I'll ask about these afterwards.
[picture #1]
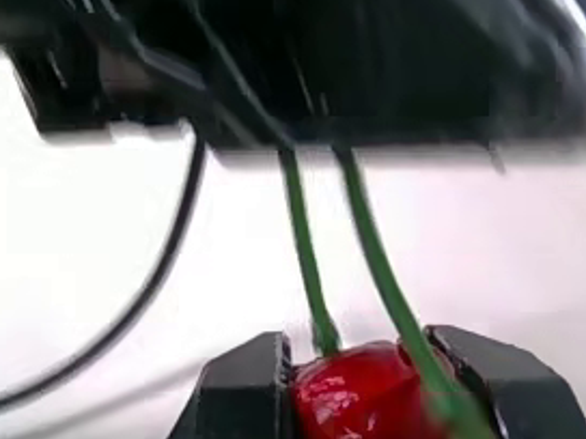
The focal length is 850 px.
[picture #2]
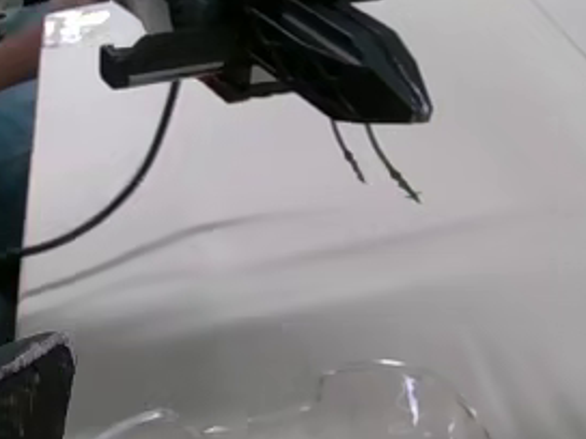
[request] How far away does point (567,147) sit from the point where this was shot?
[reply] Approx. 50.5 cm
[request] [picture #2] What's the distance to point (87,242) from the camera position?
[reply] Approx. 49.9 cm
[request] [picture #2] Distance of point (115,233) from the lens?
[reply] Approx. 50.0 cm
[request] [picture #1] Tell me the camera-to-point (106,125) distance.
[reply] Approx. 13.4 cm
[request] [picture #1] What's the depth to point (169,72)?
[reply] Approx. 8.3 cm
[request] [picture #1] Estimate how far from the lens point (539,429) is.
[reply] Approx. 6.8 cm
